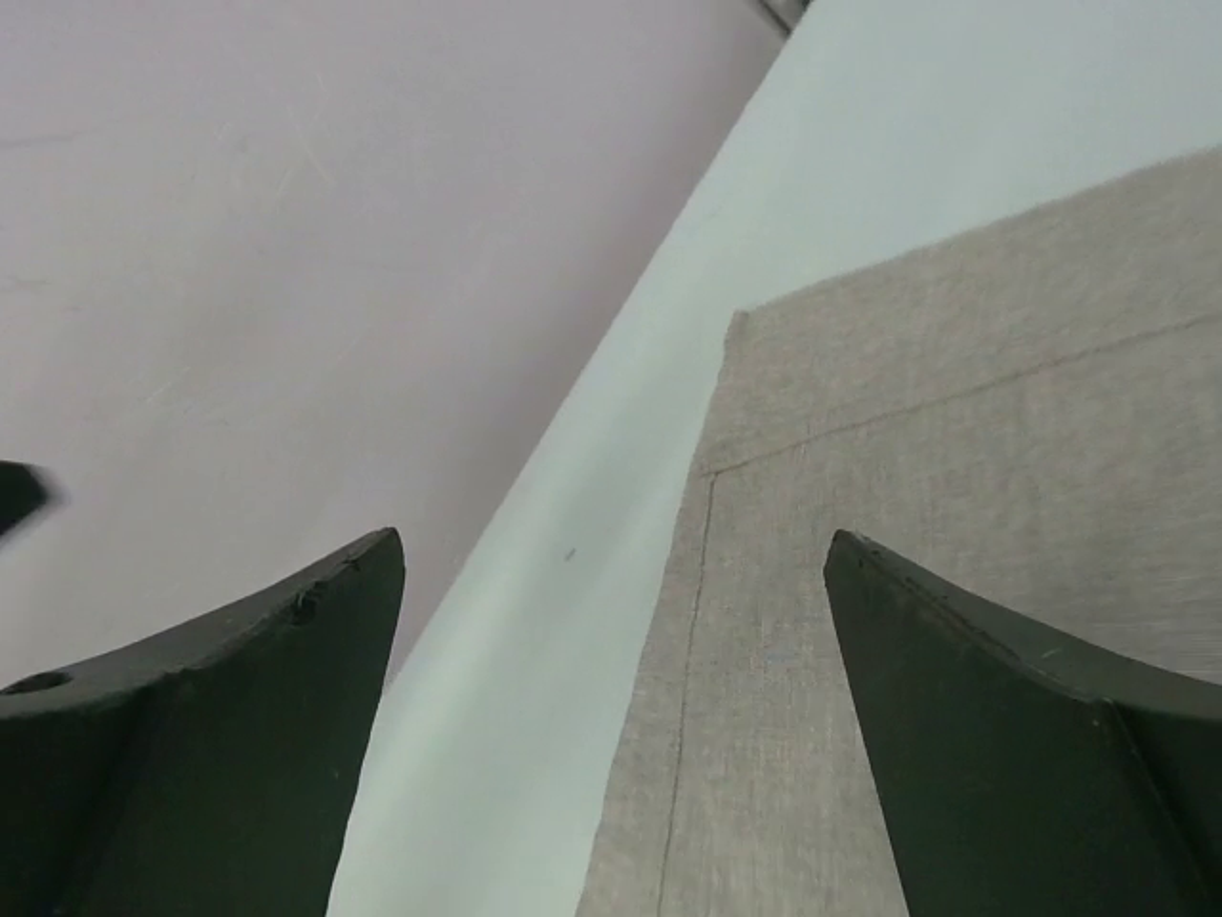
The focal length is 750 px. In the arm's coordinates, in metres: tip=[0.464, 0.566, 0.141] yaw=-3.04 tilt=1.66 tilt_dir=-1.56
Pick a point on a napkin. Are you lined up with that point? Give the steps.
Napkin: at (1012, 488)
Going straight down, the gripper lands at: (923, 708)
Error right in the image ≈ 0.046 m
Error up in the image ≈ 0.048 m
Image right, in the arm's axes = (cos(yaw), sin(yaw)) = (cos(-3.04), sin(-3.04)) = (-0.995, -0.101)
Image up, in the arm's axes = (-sin(yaw), cos(yaw)) = (0.101, -0.995)
Move = error right * image right + error up * image up = 0.046 * (-0.995, -0.101) + 0.048 * (0.101, -0.995) = (-0.041, -0.052) m
New position = tip + move = (0.464, 0.566) + (-0.041, -0.052) = (0.423, 0.514) m
Length of the move = sqrt((-0.041)^2 + (-0.052)^2) = 0.066 m
Lined up (within 0.02 m)? 0.066 >= 0.02, so no
